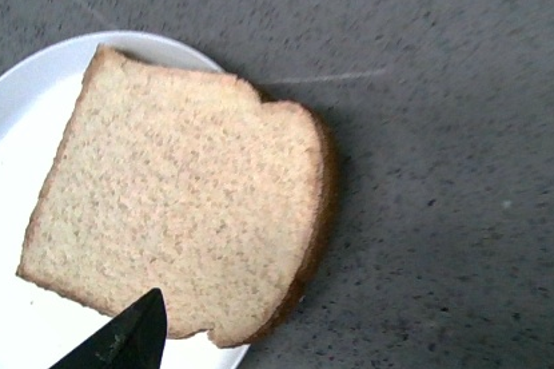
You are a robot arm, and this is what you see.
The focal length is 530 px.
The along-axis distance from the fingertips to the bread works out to 10 cm.
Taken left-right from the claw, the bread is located 6 cm to the left.
